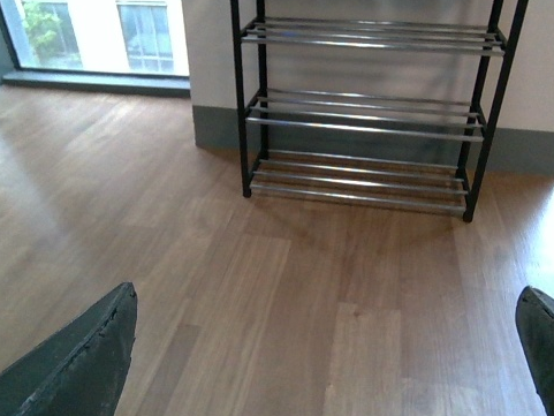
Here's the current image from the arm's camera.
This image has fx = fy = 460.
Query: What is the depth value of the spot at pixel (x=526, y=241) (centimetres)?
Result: 91.3cm
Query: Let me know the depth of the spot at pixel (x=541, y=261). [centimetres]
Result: 86.1cm
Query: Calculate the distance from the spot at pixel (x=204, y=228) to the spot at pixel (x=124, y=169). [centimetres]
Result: 34.8cm
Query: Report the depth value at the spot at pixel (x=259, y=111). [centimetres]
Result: 122.6cm
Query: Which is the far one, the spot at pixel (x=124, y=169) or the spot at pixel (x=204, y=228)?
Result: the spot at pixel (x=124, y=169)
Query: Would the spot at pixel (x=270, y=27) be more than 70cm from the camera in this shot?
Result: yes
